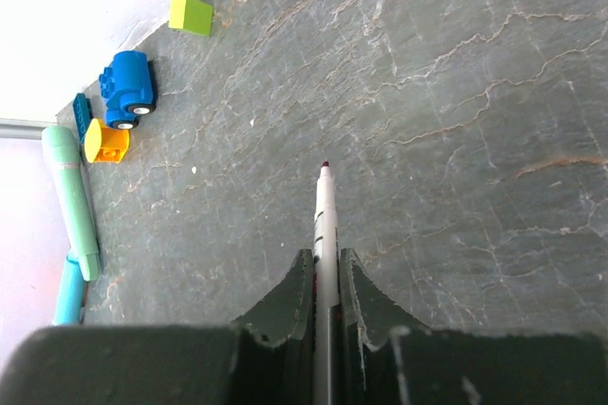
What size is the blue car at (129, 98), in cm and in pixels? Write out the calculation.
True span ≈ 8.1 cm
Endpoints: (121, 51), (134, 127)
Span in pixels = √((134 - 121)² + (127 - 51)²) = 77 px
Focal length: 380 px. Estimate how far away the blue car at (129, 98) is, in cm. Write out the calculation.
Depth = focal length × true span / span in pixels = 380 × 8.1 / 77 = 40.0 cm
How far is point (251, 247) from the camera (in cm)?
30.6
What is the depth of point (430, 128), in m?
0.195
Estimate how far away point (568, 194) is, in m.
0.156
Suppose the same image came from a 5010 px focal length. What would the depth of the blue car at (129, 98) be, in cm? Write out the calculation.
Depth = focal length × true span / span in pixels = 5010 × 8.1 / 77 = 527.0 cm
